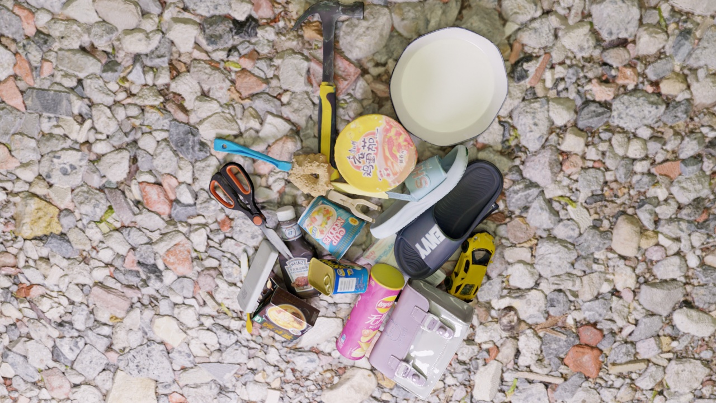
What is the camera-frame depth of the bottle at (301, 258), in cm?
104.5
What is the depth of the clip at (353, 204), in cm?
97.7
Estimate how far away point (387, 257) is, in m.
1.03
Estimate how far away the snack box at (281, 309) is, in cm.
106.4
